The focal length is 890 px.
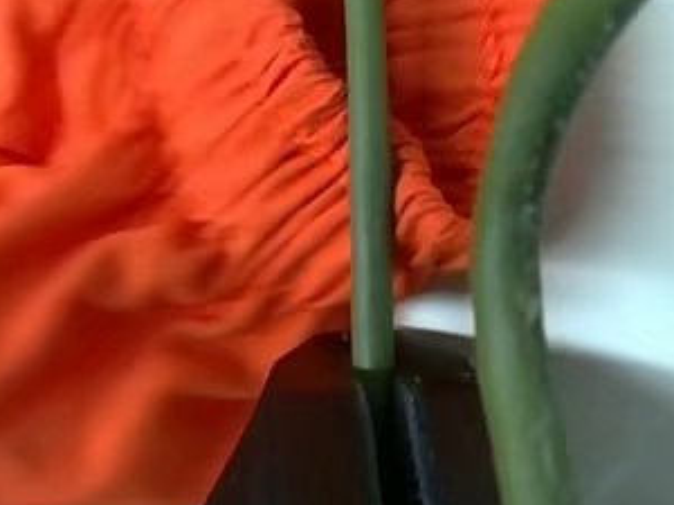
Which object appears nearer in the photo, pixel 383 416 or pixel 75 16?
pixel 383 416

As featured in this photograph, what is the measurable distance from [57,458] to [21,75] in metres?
0.046

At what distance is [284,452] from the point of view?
6.8cm

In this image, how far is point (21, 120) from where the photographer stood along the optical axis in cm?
10.6

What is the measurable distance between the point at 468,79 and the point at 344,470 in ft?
0.123

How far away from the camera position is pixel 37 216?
0.321ft

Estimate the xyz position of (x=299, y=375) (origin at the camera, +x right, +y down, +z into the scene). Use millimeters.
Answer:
(-3, 11, 76)

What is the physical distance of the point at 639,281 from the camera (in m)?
0.086

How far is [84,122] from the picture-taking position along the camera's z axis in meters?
0.101

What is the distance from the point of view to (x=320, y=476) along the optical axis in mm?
66

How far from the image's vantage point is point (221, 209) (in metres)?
0.091

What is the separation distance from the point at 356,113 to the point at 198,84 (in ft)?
0.081

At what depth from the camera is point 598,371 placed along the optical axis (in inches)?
3.51

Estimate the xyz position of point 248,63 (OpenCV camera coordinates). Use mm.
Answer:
(-9, -19, 87)

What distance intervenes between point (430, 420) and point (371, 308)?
1.2 centimetres
